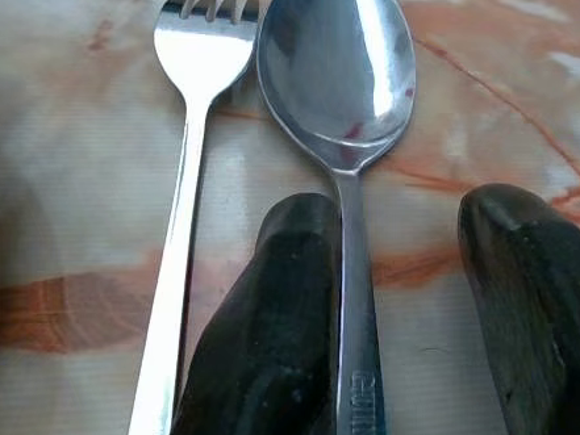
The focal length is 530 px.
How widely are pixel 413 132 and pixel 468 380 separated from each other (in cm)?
6.2

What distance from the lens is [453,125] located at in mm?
134

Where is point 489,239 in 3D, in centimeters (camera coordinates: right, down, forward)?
(3.5, 0.4, 8.9)

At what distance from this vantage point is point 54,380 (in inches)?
3.63

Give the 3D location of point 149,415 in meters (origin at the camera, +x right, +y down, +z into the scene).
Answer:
(-0.023, 0.033, 0.089)

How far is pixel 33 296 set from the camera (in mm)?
100

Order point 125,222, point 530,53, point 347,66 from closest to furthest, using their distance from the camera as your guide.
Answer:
1. point 125,222
2. point 347,66
3. point 530,53

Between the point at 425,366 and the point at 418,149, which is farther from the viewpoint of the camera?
the point at 418,149

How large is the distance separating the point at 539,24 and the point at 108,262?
148 millimetres

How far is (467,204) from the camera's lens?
10.4 cm

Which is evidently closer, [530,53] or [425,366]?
[425,366]

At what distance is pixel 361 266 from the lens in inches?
4.15

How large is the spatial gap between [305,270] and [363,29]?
0.082 m

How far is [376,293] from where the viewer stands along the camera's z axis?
10.5 cm

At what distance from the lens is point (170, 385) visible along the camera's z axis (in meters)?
0.091

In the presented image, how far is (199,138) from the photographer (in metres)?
0.116
